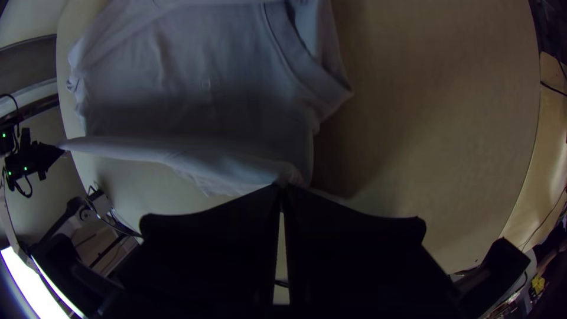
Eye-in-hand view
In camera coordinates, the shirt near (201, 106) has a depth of 21 centimeters.
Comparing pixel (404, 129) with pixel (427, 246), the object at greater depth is pixel (427, 246).
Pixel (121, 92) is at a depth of 24 centimeters.
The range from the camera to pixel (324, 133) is 18 centimeters.
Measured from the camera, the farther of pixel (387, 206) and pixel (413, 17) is pixel (387, 206).
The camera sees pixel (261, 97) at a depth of 18 centimeters.
